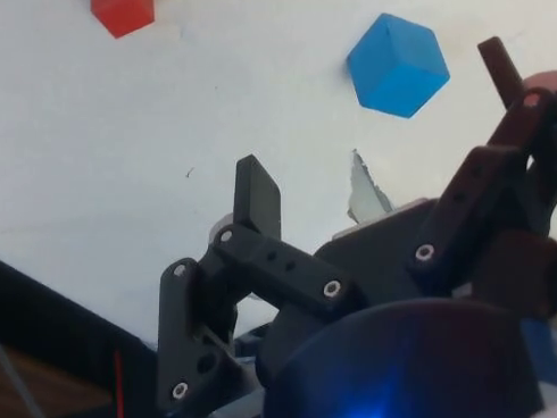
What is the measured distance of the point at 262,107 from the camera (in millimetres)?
575

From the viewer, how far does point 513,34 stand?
21.69 inches

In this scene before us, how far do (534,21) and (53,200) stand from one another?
44.1 centimetres

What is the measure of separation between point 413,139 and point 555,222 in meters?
0.298

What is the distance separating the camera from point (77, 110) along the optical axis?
21.35 inches

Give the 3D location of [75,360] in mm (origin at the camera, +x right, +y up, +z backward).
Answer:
(-341, -255, -1167)

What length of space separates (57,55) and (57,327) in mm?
753

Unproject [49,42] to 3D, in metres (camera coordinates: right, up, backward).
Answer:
(-0.159, 0.116, -0.480)

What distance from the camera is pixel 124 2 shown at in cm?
42.4

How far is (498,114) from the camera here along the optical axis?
63.7cm

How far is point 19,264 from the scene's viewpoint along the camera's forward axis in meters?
0.729

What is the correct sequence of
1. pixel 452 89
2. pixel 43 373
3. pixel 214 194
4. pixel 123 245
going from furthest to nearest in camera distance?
pixel 43 373 > pixel 123 245 > pixel 214 194 > pixel 452 89

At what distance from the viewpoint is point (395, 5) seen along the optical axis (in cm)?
50.3

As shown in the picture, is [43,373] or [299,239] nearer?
[299,239]

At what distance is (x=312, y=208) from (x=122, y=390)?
27.44 inches

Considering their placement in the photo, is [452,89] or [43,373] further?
[43,373]

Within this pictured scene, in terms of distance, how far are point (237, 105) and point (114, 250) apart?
255 mm

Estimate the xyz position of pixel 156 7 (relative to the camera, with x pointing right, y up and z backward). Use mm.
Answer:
(-83, 137, -469)

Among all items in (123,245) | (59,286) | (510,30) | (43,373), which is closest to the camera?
(510,30)

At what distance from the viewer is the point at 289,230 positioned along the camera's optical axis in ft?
2.486

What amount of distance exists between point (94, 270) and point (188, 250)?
107mm

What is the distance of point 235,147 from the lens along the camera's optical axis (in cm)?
61.6
